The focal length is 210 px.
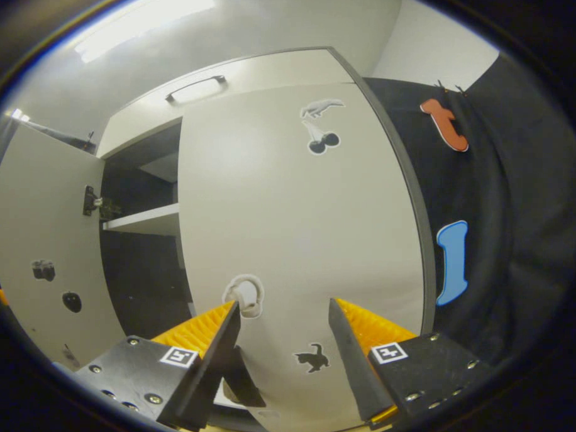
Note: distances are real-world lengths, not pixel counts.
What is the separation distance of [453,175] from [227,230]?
65.5 centimetres

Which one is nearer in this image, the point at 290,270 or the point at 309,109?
the point at 290,270

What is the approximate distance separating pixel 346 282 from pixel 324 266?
0.090 feet

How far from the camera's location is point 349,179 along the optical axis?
7.41 inches

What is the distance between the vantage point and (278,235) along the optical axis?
0.183 meters

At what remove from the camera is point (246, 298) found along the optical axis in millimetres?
175

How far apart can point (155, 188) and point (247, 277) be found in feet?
1.431

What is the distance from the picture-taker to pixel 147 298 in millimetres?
336

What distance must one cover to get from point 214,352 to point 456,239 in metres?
0.645

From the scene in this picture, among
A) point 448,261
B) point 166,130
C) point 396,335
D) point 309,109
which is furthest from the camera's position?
point 448,261

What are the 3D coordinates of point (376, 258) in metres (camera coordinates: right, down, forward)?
(0.084, 0.045, 0.173)

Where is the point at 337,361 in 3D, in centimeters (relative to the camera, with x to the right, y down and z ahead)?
(5.5, 17.4, 15.7)

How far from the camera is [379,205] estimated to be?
7.12 inches

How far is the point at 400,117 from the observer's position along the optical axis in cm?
50.8

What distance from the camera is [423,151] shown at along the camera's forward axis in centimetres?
48.1

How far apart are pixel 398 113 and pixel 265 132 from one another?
22.48 inches

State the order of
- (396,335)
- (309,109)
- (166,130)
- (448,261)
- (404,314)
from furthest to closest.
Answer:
(448,261) > (166,130) > (309,109) > (404,314) > (396,335)

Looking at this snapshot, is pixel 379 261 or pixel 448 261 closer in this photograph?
pixel 379 261

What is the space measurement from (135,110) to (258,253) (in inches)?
15.70

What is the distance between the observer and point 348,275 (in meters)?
0.173

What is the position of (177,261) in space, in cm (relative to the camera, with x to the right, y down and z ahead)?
(-31.3, 14.8, 50.0)

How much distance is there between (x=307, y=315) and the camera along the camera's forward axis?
0.553 ft
